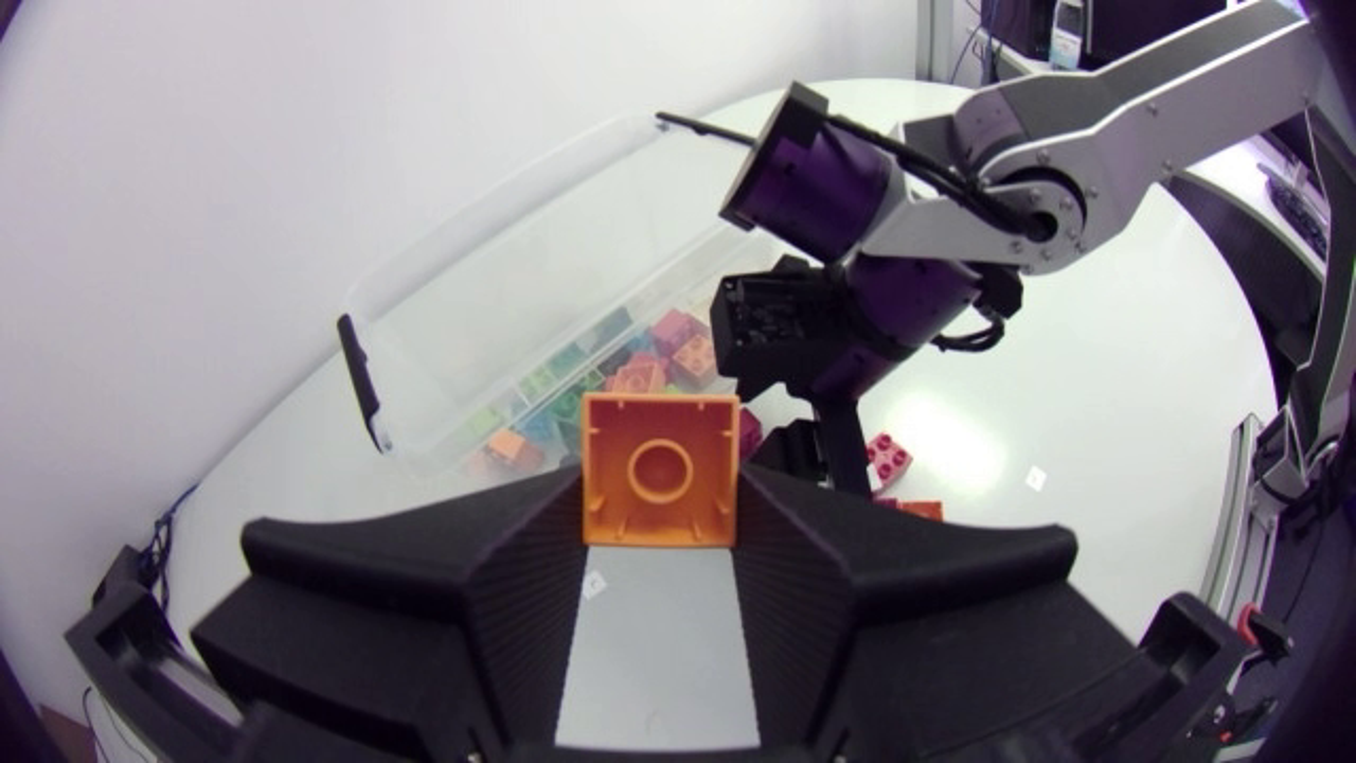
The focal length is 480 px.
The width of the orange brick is 0.032 meters.
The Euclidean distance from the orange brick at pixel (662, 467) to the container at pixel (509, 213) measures 0.297 meters.
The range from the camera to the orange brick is 0.099 meters.
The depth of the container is 0.343 meters.
